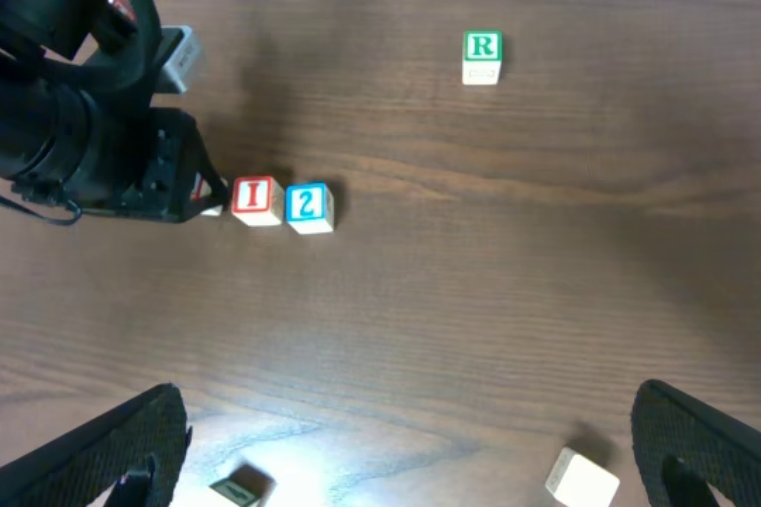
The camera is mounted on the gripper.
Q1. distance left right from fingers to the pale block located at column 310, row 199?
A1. It's 70 millimeters to the left.

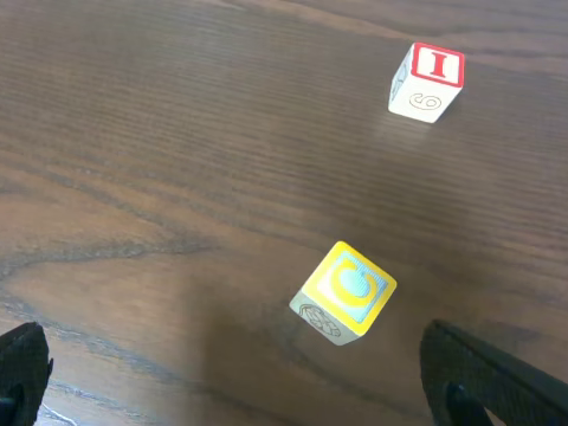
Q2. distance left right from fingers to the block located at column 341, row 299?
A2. It's 45 millimeters to the right.

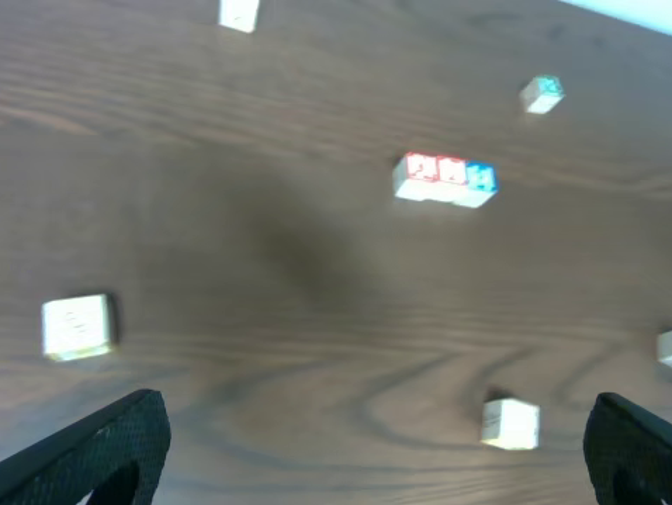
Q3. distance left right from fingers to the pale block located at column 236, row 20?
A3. It's 130 millimeters to the left.

